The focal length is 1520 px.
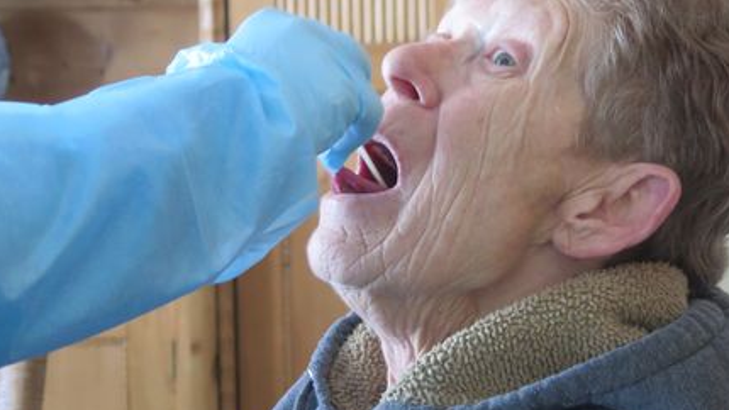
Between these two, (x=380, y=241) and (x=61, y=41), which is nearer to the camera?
(x=380, y=241)

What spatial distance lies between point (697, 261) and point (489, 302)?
0.56ft

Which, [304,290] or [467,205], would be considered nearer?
[467,205]

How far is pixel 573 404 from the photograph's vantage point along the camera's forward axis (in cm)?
103

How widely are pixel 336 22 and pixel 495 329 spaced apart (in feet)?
5.18

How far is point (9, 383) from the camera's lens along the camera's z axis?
5.32 ft

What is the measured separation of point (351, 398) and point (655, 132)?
0.34 meters

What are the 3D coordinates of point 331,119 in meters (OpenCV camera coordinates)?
(-0.02, -0.06, 1.04)

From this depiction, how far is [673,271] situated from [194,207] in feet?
1.47

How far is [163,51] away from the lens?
3.27 meters

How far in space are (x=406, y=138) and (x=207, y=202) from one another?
1.18ft

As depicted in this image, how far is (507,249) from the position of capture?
1.23m

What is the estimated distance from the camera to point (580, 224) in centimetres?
122

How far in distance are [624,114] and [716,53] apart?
8 centimetres

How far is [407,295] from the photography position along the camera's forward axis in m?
1.23

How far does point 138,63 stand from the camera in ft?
10.7

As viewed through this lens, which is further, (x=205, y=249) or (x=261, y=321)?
(x=261, y=321)

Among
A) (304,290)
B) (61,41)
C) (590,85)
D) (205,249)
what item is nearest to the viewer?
(205,249)

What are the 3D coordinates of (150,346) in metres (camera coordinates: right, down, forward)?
(-0.40, 0.26, 2.80)

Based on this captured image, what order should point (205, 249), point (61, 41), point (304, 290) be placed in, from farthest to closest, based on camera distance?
point (61, 41) > point (304, 290) > point (205, 249)

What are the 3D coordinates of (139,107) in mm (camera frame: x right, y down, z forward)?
(-133, -58, 905)

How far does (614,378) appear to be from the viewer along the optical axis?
40.0 inches

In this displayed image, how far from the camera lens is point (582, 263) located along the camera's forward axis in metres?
1.24
